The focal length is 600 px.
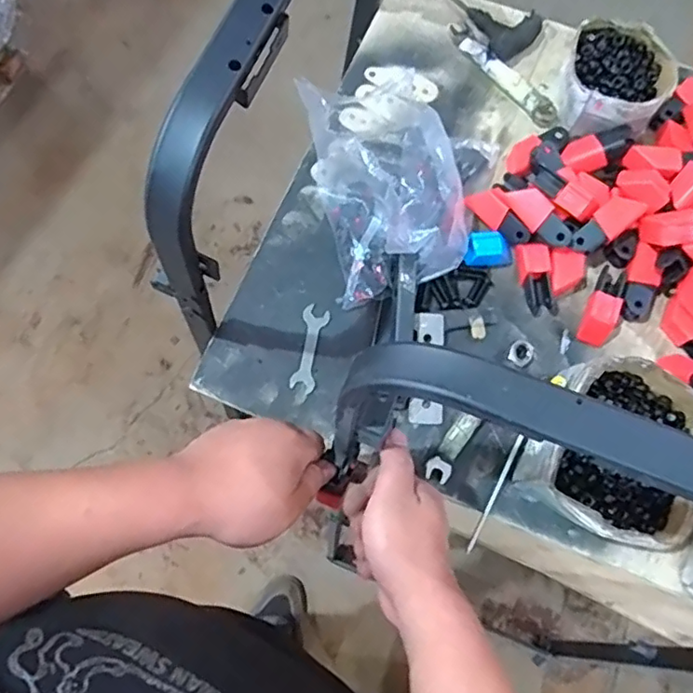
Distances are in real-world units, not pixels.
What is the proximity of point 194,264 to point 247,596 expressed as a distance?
1028 mm

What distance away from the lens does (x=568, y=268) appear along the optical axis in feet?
2.172

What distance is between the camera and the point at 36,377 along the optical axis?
57.96 inches

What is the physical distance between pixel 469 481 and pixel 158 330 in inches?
42.59

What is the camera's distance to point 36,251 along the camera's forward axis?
154.3 centimetres

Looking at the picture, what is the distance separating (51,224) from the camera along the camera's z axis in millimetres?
1566

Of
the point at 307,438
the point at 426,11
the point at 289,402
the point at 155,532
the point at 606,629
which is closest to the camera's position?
the point at 155,532

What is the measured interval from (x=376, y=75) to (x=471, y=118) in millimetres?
135

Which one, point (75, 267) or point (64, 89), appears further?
point (64, 89)

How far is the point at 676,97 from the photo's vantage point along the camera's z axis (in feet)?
2.465

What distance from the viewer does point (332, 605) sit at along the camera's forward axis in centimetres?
128.9

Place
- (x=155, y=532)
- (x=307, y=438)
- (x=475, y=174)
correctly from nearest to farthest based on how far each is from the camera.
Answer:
(x=155, y=532) < (x=307, y=438) < (x=475, y=174)

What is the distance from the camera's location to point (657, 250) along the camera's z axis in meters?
0.663

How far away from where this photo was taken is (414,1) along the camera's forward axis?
810 mm

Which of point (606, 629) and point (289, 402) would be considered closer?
point (289, 402)

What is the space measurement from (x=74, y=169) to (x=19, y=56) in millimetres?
347

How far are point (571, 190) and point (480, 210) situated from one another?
10.0 centimetres

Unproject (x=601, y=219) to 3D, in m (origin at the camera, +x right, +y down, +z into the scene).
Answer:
(0.281, -0.140, 0.661)

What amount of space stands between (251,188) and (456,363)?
1431mm

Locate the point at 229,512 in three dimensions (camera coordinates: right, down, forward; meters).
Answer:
(-0.076, 0.108, 0.391)

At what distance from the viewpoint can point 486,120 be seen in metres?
0.755

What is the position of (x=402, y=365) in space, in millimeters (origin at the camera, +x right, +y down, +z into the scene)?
(32, 11, 340)

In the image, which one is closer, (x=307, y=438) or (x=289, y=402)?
(x=307, y=438)
